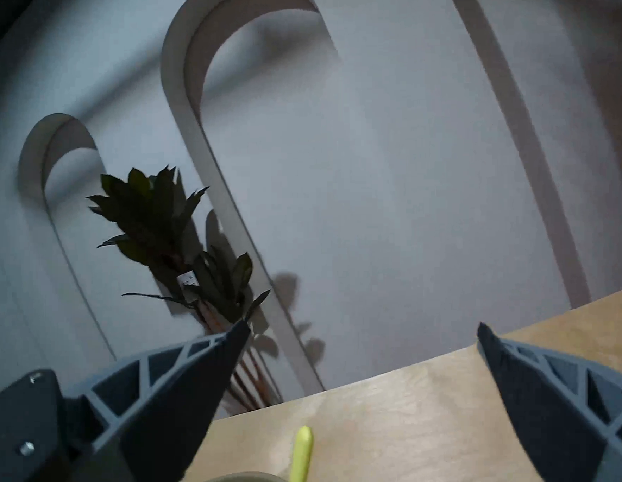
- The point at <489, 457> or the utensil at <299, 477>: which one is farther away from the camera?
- the point at <489, 457>
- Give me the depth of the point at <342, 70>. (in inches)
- approximately 60.2 inches
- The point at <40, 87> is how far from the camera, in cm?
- approximately 180.7 centimeters
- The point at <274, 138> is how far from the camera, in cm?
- approximately 167.8 centimeters
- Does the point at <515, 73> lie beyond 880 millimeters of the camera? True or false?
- true
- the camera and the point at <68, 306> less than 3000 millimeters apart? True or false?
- true
